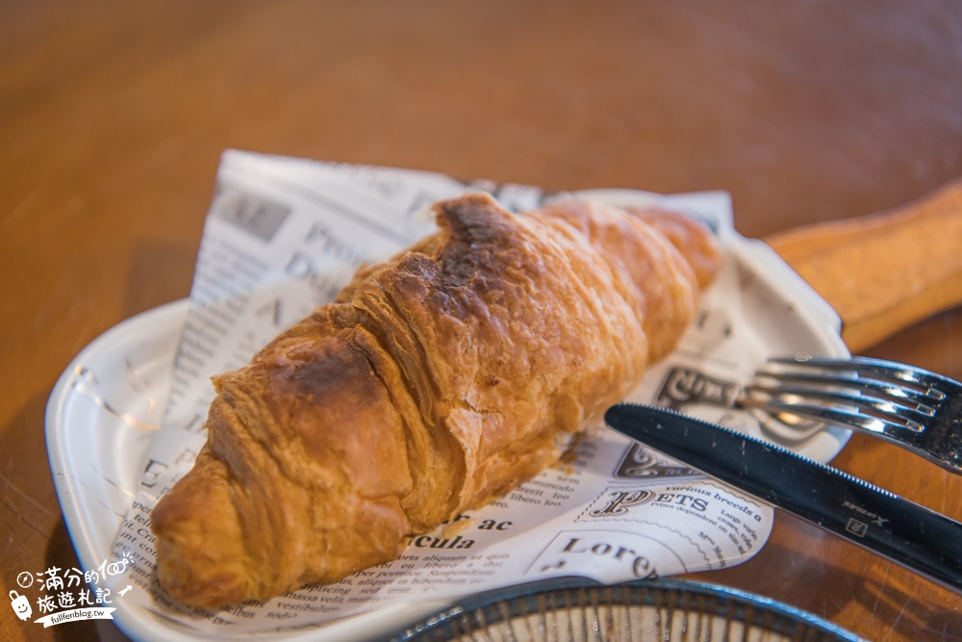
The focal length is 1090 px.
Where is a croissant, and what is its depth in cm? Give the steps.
Location: (424, 390)
Endpoints: (159, 567), (690, 220)
Apparent size = sqrt((690 - 159)^2 + (567 - 220)^2) = 634 px
True size: about 13.7 cm
Depth = focal length * true size / apparent size = 1090 * 13.7 / 634 = 23.6 cm
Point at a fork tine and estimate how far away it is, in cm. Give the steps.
Location: (845, 402)
Endpoints: (745, 387), (931, 416)
Apparent size = sqrt((931 - 745)^2 + (416 - 387)^2) = 188 px
True size: about 4.5 cm
Depth = focal length * true size / apparent size = 1090 * 4.5 / 188 = 26.1 cm
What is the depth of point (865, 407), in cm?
25.9
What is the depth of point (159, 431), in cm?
26.2
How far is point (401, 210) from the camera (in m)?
0.321
